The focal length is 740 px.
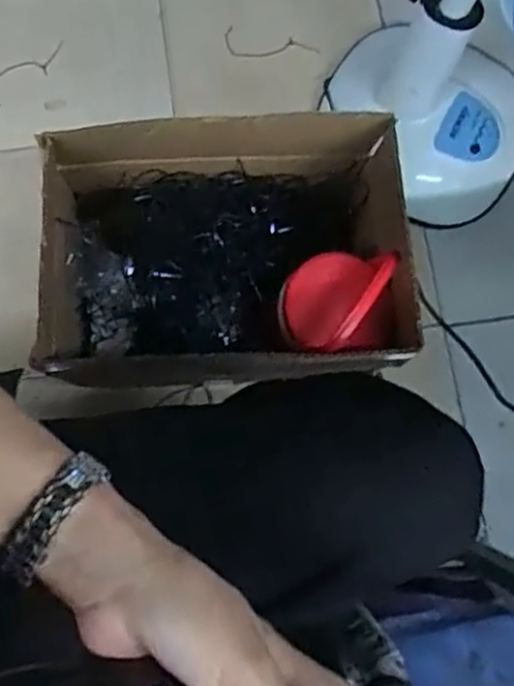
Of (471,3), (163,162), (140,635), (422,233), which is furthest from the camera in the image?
(422,233)

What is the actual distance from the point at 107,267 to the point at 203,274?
14.1cm

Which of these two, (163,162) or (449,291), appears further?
(449,291)

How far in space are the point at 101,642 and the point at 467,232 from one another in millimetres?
1066

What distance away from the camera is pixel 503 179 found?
4.065 feet

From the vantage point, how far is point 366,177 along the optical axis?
3.407ft

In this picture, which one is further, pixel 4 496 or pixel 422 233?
pixel 422 233

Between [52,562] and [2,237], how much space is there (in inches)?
42.14

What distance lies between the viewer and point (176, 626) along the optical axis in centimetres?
29.5

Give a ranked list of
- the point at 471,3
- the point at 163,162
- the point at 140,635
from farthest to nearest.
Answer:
the point at 163,162, the point at 471,3, the point at 140,635

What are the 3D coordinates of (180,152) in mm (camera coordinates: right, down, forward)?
(-105, -260, 977)

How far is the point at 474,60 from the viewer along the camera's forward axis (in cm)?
114.4

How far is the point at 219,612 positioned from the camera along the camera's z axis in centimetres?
29.7

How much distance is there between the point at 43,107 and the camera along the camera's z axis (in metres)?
1.292

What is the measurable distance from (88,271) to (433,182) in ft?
1.916

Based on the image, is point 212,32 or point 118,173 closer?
point 118,173

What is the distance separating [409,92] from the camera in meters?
1.122

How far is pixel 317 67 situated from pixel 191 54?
22.8 centimetres

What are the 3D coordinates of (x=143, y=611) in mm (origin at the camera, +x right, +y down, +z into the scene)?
(-44, 101, 296)

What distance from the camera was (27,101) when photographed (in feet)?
4.223

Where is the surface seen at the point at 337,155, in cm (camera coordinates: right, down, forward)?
(11.4, -26.9, 103.2)

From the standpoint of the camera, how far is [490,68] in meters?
1.152

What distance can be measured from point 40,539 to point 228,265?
81.1 centimetres
